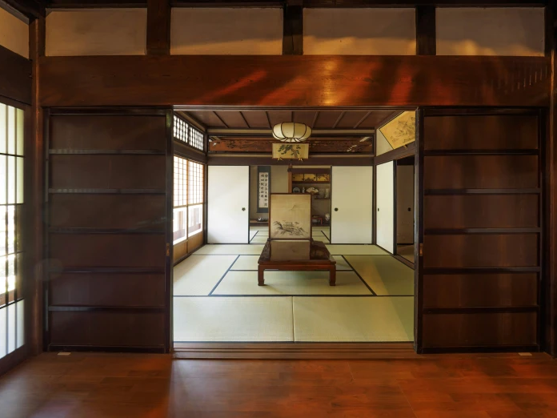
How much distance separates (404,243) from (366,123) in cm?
302

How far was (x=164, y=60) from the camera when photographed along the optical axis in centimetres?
238

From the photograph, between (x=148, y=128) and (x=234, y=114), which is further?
(x=234, y=114)

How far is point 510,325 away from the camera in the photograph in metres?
2.32

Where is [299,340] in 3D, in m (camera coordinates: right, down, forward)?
(0.19, 1.14, 2.54)

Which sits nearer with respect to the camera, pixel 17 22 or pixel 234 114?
pixel 17 22

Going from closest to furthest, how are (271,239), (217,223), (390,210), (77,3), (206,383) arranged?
(206,383), (77,3), (271,239), (390,210), (217,223)

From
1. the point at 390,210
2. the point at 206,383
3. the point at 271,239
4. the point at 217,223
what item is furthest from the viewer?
the point at 217,223

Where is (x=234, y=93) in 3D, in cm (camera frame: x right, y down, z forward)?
(-34, -91, 235)

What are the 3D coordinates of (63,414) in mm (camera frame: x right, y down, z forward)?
(-1256, 1205, 1791)

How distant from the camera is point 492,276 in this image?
233 cm

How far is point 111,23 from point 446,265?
332 cm

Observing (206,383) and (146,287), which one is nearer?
(206,383)

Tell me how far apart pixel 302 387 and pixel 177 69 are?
2520 mm

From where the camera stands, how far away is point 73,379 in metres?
2.12

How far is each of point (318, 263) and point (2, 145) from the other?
3.30m

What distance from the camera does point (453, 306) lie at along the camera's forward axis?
2.33m

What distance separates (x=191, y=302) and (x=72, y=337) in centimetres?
119

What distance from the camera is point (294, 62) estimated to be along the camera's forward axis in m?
2.33

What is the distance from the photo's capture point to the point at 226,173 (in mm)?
7286

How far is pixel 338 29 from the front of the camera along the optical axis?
7.67ft

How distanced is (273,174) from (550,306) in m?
9.39

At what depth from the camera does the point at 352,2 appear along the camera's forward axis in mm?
2296
